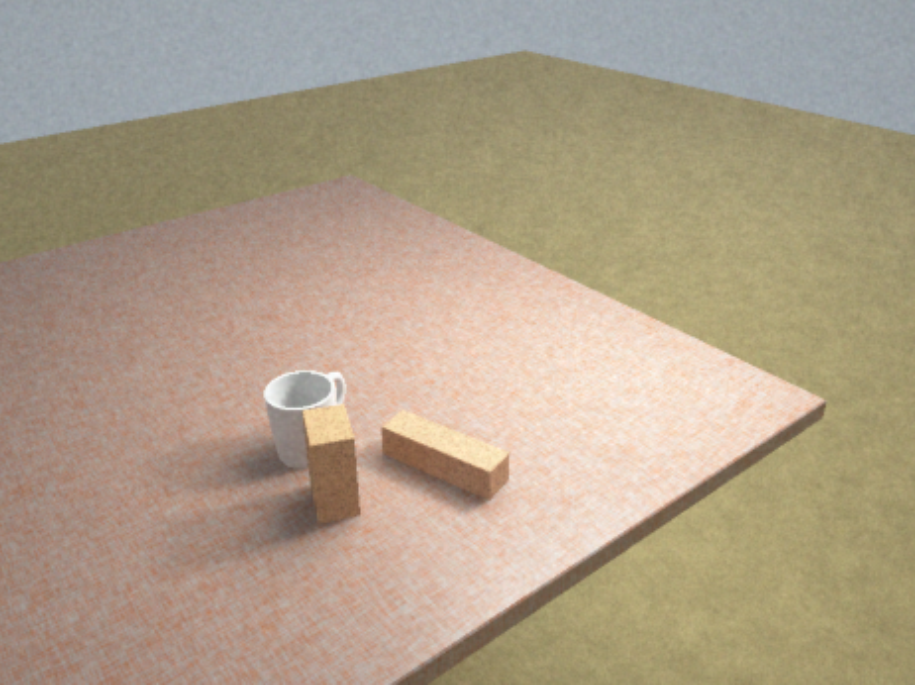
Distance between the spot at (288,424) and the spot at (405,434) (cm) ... 12.9 cm
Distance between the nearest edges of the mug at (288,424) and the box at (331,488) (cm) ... 2.5 cm
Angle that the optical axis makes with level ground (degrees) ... 31°
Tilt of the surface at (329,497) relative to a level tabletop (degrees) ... 90°
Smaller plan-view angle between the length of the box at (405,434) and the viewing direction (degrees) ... 56°
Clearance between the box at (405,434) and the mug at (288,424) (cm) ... 5.2 cm
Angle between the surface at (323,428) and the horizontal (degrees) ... 0°
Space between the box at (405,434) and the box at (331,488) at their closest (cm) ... 5.4 cm
